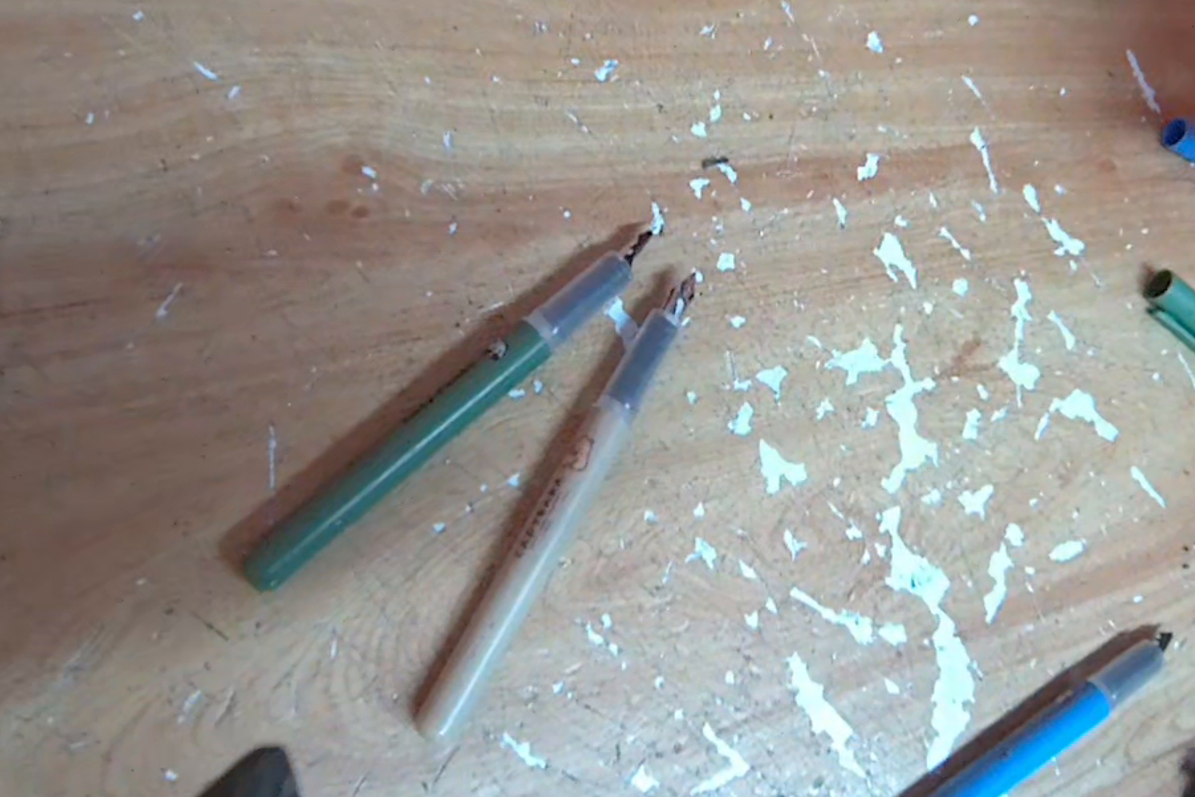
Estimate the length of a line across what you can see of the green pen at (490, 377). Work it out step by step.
Real span ≈ 11.7 cm
Edge pixels: (249, 580), (640, 251)
Span in pixels = sqrt((640 - 249)^2 + (580 - 251)^2) = 511 px
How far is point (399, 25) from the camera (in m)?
0.239
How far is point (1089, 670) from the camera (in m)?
0.295
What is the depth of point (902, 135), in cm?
31.0
